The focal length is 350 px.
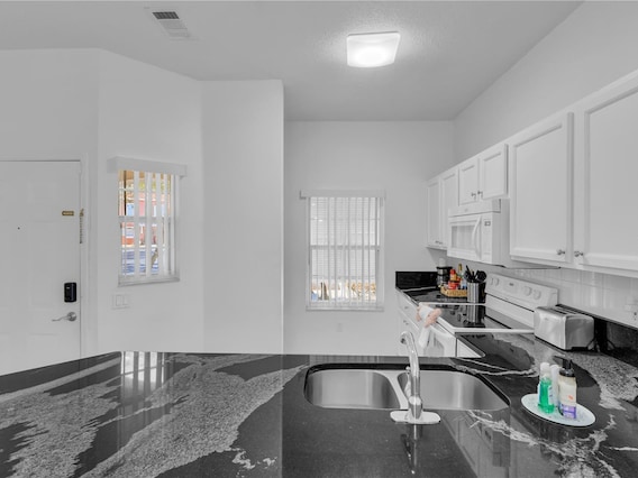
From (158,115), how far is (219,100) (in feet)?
1.68

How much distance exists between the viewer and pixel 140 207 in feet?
9.06

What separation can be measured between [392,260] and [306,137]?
176 centimetres

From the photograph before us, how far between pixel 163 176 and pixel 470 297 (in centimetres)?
281

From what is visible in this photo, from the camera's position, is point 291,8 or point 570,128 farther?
point 291,8

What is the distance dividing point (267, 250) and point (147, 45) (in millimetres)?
1733

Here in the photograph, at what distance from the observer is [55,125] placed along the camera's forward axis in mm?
2515

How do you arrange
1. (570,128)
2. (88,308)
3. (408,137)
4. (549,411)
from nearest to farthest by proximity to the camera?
1. (549,411)
2. (570,128)
3. (88,308)
4. (408,137)

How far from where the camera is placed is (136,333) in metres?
2.66

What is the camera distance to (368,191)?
4.03m

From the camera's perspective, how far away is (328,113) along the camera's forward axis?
12.4 ft

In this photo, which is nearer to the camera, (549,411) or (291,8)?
(549,411)

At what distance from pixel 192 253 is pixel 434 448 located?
251 centimetres

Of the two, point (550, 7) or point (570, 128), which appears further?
point (550, 7)

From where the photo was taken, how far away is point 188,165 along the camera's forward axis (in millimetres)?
2943

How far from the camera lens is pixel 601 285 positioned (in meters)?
1.78

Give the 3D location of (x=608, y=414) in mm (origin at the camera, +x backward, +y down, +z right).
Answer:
(-1078, 548, 902)

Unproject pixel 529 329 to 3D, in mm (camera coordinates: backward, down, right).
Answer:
(-2128, 555, 1293)

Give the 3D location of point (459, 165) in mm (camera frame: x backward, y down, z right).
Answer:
(-2977, -630, 1208)

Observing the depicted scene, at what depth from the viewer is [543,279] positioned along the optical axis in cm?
230

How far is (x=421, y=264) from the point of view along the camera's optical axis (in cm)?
402

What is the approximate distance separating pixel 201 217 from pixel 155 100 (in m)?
0.98

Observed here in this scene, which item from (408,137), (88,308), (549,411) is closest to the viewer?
(549,411)
